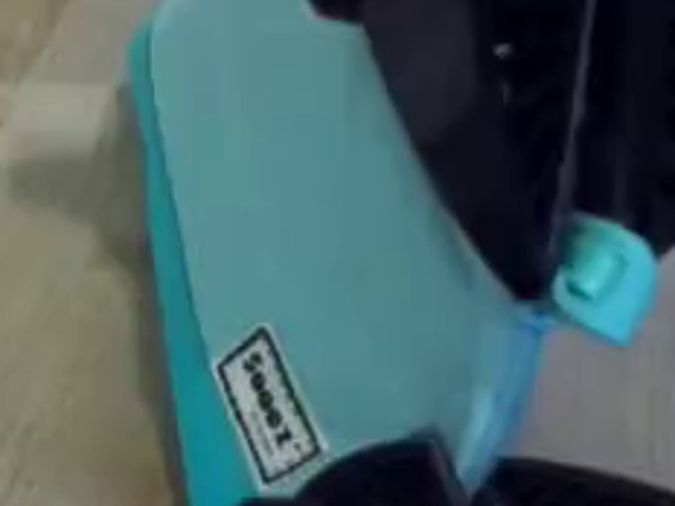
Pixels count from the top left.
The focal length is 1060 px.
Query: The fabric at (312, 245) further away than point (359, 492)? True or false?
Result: True.
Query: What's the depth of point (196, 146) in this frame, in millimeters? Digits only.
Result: 232
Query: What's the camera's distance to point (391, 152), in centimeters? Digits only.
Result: 20.4
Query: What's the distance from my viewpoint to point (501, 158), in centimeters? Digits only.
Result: 16.6
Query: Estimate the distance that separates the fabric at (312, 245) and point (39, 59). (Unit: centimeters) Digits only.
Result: 18.6
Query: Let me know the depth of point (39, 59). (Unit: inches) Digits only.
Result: 14.0
